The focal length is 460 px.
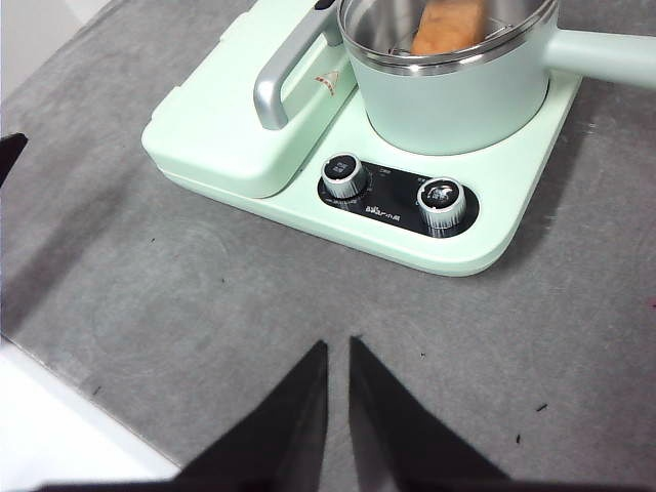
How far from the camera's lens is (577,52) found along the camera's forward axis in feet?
1.01

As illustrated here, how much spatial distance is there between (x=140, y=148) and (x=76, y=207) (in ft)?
0.34

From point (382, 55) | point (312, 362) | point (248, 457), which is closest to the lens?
point (248, 457)

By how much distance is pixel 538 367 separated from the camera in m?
0.32

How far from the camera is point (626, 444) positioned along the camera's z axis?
0.924ft

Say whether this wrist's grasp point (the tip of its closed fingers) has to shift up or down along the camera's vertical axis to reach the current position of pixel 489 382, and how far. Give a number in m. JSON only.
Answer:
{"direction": "down", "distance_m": 0.067}

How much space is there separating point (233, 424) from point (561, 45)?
36.0 centimetres

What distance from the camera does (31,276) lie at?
1.680 ft

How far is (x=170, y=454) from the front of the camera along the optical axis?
36.0 centimetres

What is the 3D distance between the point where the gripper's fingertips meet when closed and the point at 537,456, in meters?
0.23

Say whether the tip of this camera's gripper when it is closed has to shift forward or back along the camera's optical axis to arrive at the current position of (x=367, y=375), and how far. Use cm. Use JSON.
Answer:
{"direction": "back", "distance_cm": 2.4}

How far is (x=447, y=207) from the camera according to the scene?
32.4 cm

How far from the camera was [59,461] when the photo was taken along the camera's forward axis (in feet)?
1.25

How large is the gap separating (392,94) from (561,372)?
0.23 m

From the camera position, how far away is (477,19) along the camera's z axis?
332 mm

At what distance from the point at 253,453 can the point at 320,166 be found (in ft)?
1.14

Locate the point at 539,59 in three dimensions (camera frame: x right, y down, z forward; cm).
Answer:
(14.0, -12.7, 32.0)

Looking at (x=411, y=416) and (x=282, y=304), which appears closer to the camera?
(x=411, y=416)

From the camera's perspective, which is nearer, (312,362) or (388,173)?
(312,362)

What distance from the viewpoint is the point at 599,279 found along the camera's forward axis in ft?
1.11

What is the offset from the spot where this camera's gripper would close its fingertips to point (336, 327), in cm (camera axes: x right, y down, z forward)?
(-0.1, 3.8, 25.4)

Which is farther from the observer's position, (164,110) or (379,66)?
(164,110)

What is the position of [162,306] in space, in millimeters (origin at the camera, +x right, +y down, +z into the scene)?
(-165, 59, 439)

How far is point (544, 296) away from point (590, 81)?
23.1 cm

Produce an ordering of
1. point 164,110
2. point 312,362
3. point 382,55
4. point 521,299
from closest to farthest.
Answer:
point 312,362 < point 382,55 < point 521,299 < point 164,110

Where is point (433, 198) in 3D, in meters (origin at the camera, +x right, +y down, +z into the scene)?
(0.069, -0.033, 0.331)

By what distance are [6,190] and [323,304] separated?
498 mm
